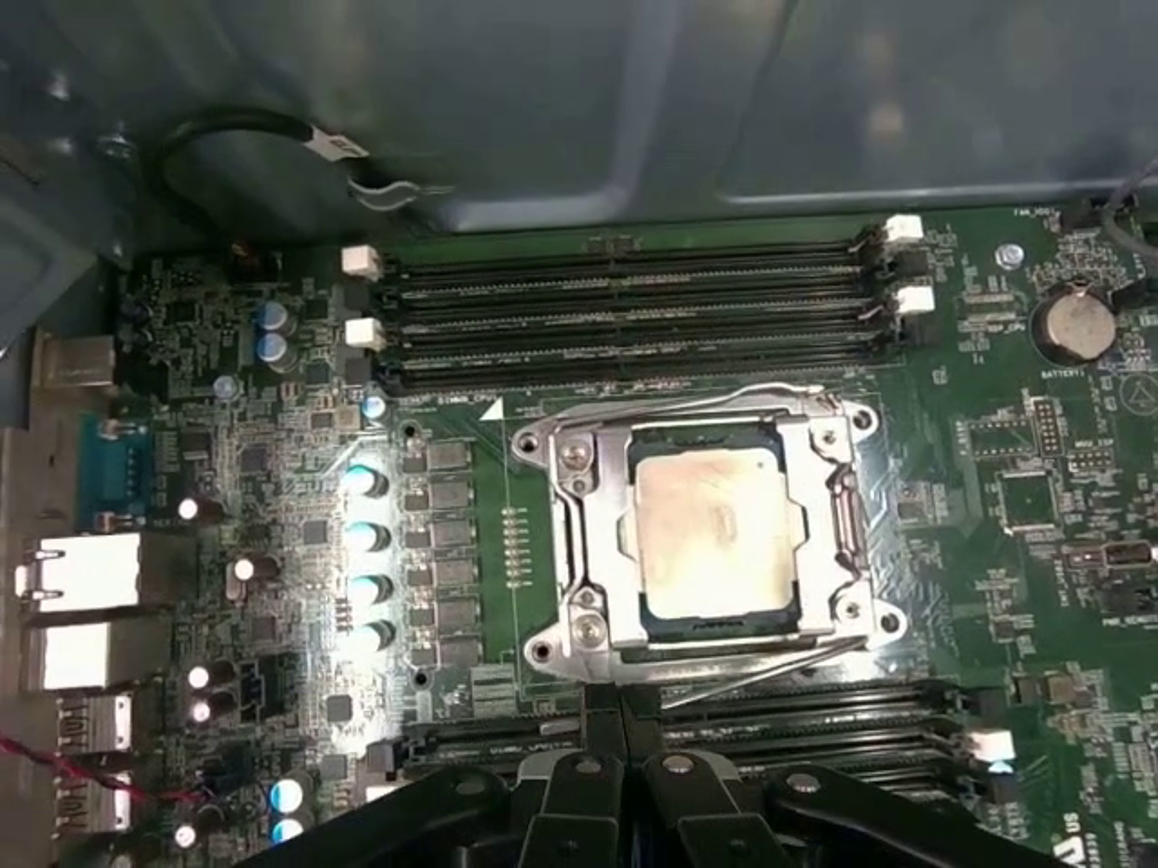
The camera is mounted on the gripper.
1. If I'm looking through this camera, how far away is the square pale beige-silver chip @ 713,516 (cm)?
about 18.9 centimetres
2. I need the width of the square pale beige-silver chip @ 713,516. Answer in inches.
about 1.6 inches
